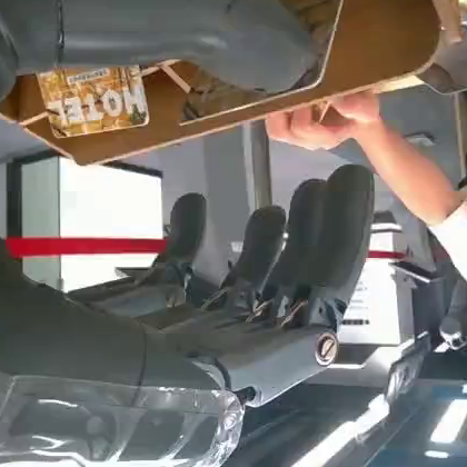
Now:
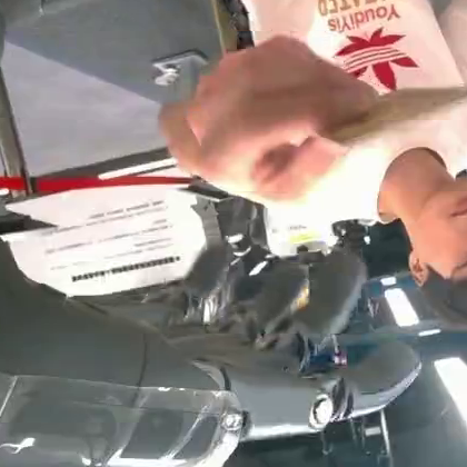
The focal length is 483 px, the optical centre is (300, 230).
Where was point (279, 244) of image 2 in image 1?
out of view
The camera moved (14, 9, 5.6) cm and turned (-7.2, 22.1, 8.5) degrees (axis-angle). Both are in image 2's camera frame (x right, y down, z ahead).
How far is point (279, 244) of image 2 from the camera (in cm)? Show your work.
Same point in image 1: out of view, so can't triangulate
Depth ≈ 202.2 cm
